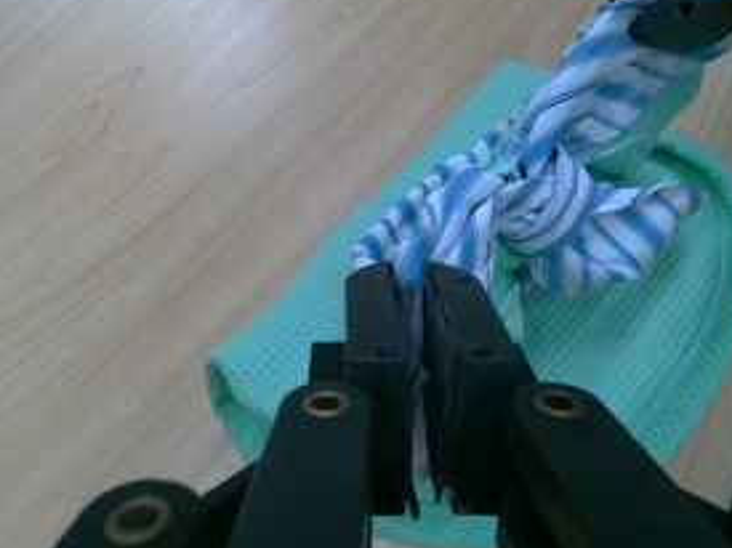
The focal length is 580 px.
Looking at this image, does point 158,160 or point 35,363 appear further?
point 158,160

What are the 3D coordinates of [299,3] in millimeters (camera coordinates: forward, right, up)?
(273, -32, 128)

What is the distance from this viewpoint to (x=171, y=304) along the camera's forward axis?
20.6 cm

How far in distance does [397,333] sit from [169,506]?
0.04 meters

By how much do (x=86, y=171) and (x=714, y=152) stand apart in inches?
9.67

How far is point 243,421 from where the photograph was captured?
18.2cm

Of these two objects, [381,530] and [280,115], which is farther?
[280,115]

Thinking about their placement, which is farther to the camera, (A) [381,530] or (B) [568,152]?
(A) [381,530]

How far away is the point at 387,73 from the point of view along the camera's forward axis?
0.25 meters

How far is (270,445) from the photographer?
0.211ft

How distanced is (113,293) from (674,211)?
0.18 meters

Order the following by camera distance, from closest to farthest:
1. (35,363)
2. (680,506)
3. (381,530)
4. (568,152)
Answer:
(680,506), (568,152), (381,530), (35,363)

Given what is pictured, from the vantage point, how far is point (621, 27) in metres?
0.13

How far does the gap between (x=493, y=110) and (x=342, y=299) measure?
3.58 inches

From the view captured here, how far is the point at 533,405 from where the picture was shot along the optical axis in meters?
0.07

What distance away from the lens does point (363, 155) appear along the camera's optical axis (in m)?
0.23

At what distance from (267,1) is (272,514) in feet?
0.90

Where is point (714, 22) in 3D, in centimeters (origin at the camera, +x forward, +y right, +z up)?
(12.9, 7.7, 5.5)

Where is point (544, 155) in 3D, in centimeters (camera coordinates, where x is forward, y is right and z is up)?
(13.4, 4.1, 2.7)

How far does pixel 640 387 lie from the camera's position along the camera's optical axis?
17.7 cm

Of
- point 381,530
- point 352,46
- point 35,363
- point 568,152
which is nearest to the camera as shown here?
point 568,152

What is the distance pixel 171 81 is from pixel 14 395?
14.7 cm

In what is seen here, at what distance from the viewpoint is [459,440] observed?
7.7 centimetres
